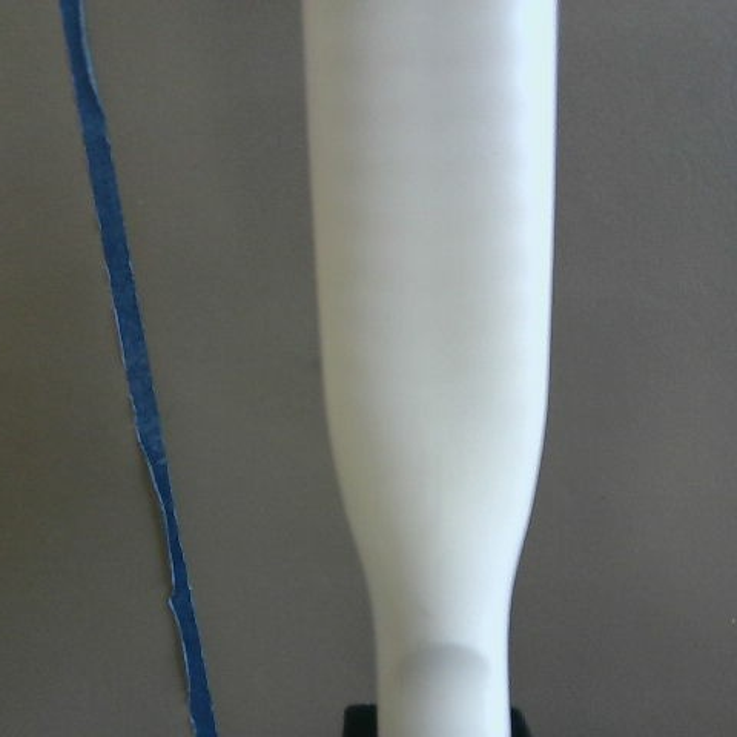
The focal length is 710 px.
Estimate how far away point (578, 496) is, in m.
0.250
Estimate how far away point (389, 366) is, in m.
0.108
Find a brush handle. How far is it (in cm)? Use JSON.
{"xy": [432, 92], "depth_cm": 10.3}
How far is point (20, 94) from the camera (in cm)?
25.1
